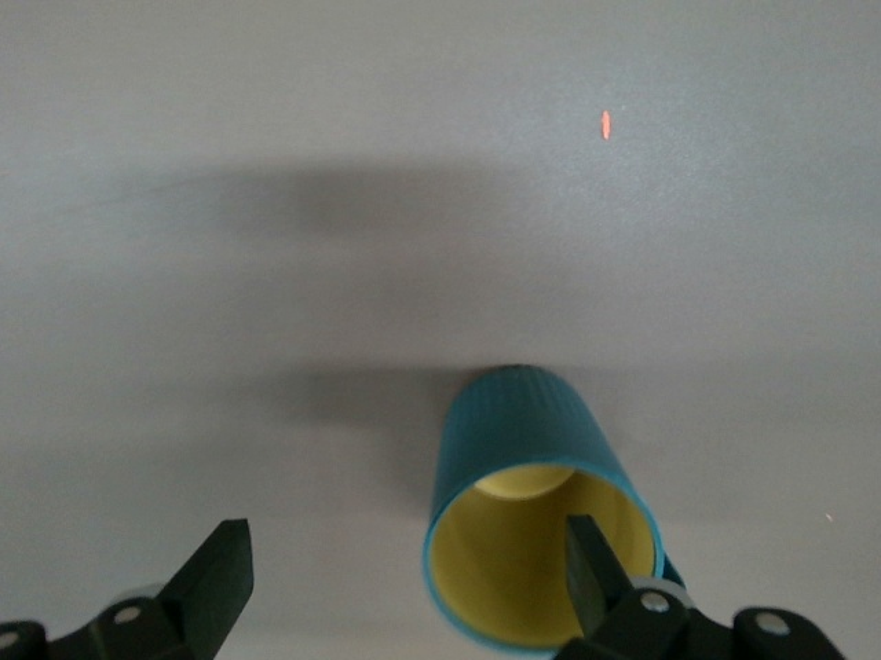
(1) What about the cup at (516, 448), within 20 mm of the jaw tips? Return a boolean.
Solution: False
